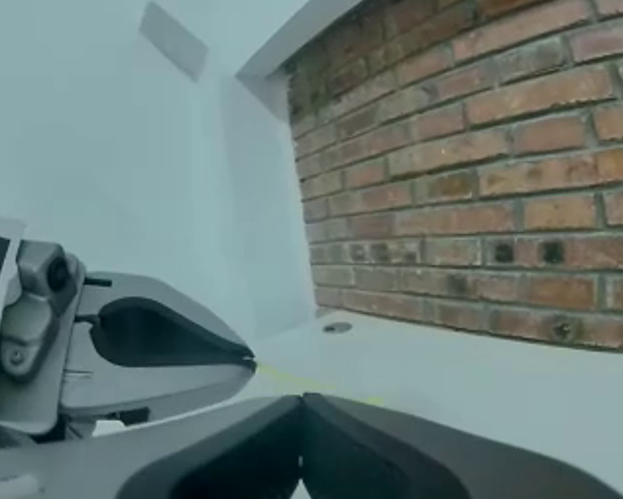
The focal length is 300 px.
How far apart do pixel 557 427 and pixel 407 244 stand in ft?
1.326

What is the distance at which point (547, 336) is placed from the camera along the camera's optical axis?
388mm

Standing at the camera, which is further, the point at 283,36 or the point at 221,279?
the point at 221,279

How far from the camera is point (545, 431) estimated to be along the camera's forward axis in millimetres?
229

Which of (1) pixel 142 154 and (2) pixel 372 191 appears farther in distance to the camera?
(1) pixel 142 154

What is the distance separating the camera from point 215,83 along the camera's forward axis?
0.701 meters

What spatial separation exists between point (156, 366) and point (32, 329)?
0.205 ft

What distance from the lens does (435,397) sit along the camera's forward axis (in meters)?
0.338

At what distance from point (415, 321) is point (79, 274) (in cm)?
57.8

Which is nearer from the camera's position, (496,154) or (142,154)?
(496,154)

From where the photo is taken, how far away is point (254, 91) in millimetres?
747

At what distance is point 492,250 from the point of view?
1.471ft

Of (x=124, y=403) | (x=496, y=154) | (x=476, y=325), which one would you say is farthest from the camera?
(x=476, y=325)

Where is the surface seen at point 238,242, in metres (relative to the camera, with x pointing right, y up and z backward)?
(-0.180, 0.018, -0.722)

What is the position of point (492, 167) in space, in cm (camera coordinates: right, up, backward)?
(29.0, 13.2, -42.9)

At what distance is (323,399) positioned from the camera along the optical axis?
0.097 meters

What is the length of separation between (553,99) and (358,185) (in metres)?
0.406

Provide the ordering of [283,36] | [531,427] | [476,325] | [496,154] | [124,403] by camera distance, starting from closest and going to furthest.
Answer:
[124,403]
[531,427]
[496,154]
[476,325]
[283,36]

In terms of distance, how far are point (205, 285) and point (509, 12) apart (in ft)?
2.885

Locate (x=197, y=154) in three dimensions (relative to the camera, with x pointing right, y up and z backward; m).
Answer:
(-0.315, 0.266, -0.776)

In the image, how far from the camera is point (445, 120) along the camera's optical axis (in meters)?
0.475

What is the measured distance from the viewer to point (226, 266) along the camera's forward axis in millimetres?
778

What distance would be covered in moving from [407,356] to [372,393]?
11.7cm
